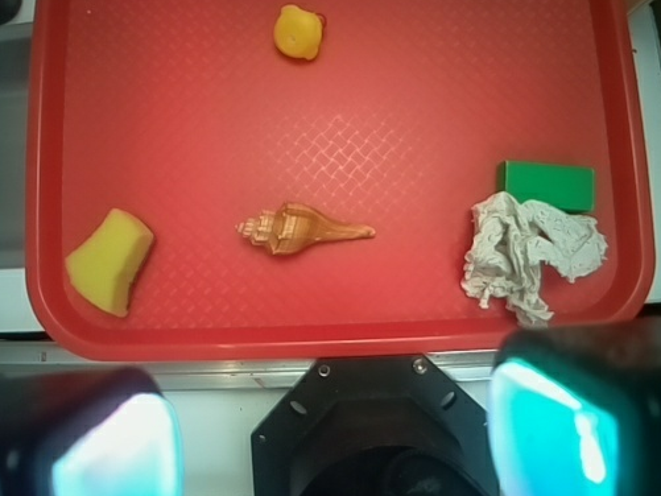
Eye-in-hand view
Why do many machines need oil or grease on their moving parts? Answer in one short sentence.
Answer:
It reduces friction and wear between the parts.
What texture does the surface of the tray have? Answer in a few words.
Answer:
a woven, crisscross pattern
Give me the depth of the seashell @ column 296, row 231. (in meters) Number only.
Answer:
0.270
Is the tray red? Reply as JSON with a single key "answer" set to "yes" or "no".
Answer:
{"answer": "yes"}
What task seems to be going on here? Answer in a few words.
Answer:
picking up objects from a tray
